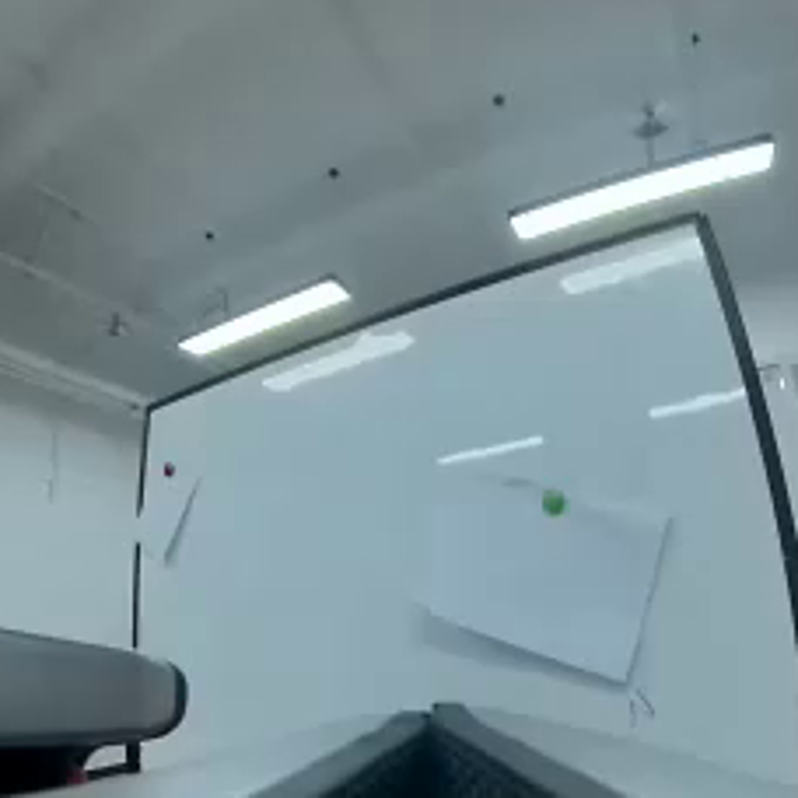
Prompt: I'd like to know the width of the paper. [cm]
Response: 21.4

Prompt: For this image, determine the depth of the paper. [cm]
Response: 64.2

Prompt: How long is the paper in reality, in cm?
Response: 30.5

